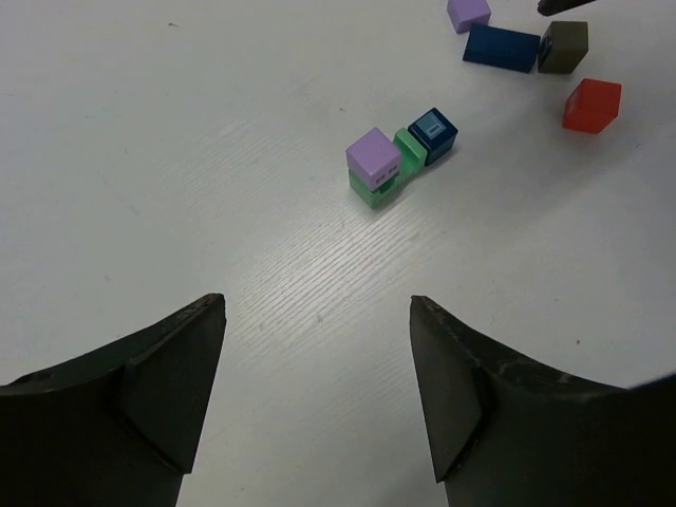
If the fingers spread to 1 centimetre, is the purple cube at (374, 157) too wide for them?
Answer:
yep
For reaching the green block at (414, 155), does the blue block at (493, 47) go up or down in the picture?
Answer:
down
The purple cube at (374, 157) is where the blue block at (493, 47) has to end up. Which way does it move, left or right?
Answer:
left
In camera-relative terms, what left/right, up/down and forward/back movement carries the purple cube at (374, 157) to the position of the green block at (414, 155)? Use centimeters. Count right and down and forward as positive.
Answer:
(3.6, -1.0, 3.3)
